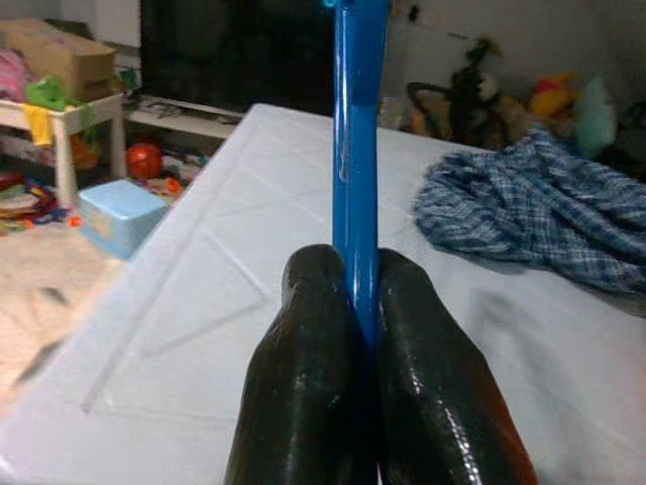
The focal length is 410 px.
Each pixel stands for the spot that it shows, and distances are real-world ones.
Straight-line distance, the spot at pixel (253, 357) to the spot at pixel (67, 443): 6.0 inches.
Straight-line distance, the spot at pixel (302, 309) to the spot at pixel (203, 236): 11.0 inches.
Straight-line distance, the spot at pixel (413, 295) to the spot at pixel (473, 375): 0.7 inches.
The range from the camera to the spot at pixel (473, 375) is 2.4 inches.
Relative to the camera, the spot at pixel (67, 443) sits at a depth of 6.6 inches.
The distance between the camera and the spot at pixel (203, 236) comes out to 13.0 inches.
